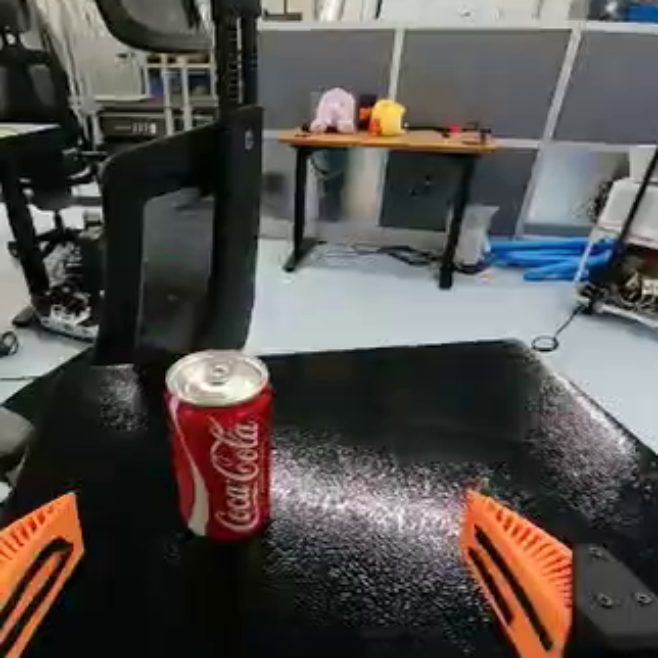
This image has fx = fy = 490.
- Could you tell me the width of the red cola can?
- about 0.056 m
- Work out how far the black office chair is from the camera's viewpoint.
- about 0.594 m
